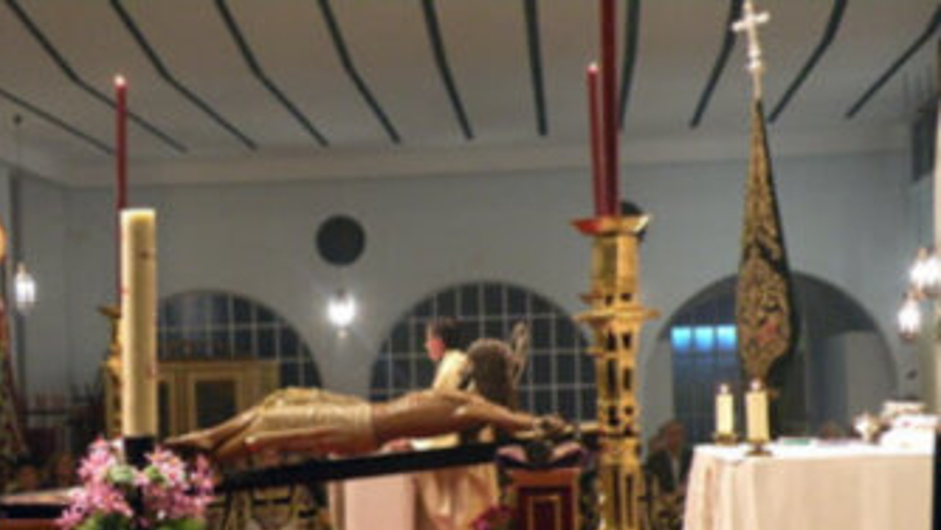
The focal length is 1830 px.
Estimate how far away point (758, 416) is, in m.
7.555
